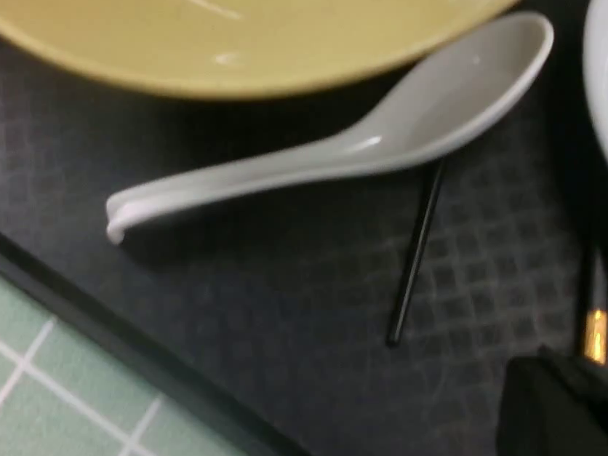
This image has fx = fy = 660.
estimated 3D distance, point [532, 368] to the banded chopstick at [593, 324]: 124 mm
point [500, 91] z-depth: 210 mm
the banded chopstick at [593, 324] camera depth: 212 mm
